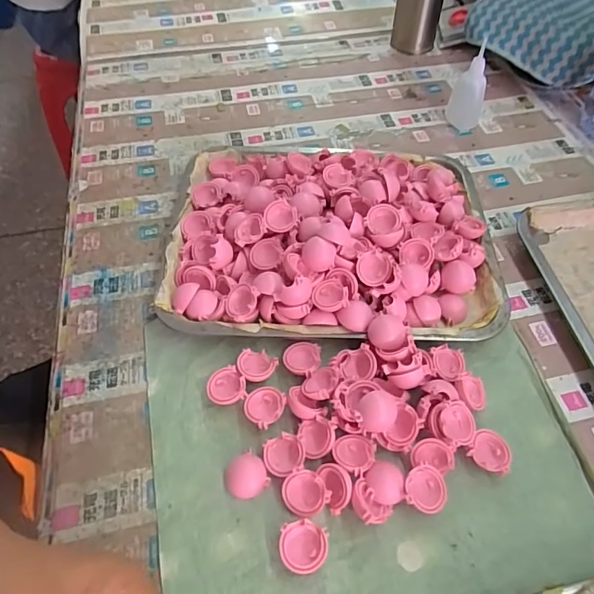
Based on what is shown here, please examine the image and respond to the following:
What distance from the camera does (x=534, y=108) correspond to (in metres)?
0.609

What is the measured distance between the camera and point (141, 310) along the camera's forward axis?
41.9 centimetres

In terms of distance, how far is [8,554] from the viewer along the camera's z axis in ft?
0.778

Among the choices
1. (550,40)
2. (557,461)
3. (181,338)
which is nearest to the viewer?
(557,461)

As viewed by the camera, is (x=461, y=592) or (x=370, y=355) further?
(x=370, y=355)

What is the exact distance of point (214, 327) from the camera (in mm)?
384

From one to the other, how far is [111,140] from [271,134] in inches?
7.49

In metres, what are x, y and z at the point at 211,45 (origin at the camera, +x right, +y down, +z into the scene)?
(-0.128, -0.376, 0.704)

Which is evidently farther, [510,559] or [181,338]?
[181,338]

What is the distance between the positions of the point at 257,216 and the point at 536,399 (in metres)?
0.275

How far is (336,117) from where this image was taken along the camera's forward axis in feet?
1.959

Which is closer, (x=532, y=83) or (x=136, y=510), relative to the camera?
(x=136, y=510)

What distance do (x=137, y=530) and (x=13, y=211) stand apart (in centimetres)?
156.7

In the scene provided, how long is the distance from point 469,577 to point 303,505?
0.113 metres

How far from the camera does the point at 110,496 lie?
32.8 cm

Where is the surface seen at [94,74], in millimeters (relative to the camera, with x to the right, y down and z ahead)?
(-277, -304, 648)

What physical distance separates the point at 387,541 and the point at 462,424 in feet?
0.311

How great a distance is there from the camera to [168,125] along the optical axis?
586mm

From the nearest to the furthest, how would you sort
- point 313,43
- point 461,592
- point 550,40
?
point 461,592
point 550,40
point 313,43

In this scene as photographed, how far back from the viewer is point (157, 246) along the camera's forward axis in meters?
0.463

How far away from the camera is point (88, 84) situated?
63.6 cm

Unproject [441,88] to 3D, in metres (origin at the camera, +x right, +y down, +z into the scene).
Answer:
(0.196, -0.284, 0.633)

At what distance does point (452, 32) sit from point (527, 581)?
704mm
